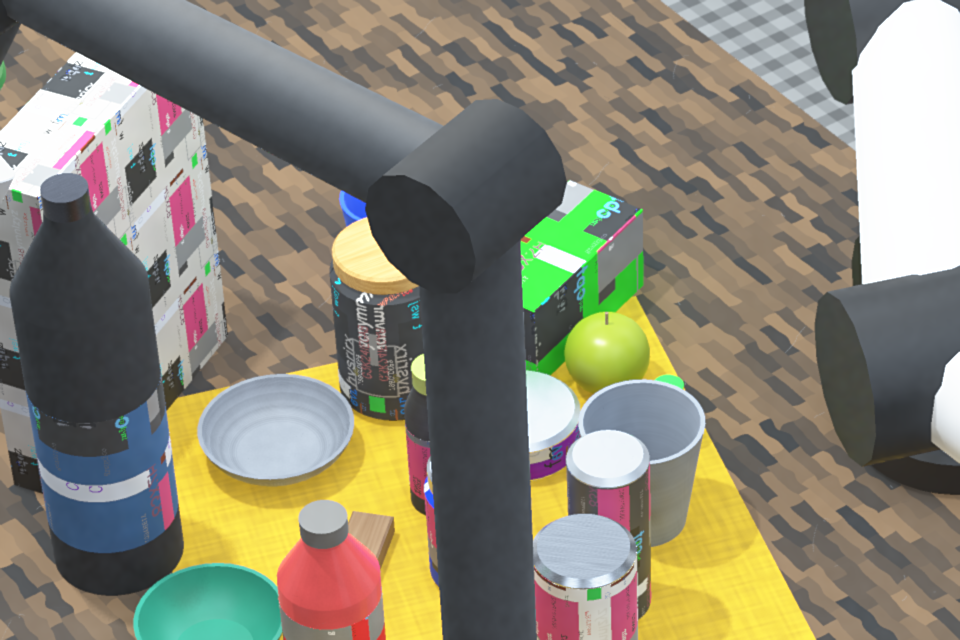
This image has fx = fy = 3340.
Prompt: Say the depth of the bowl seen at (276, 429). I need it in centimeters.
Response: 234 centimetres

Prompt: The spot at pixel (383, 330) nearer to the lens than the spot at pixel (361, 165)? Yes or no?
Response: no

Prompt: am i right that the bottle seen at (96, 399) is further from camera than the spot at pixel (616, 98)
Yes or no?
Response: no

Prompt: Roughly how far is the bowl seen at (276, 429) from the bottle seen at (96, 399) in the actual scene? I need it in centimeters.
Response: 25 centimetres

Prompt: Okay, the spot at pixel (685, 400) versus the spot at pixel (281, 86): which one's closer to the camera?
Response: the spot at pixel (281, 86)

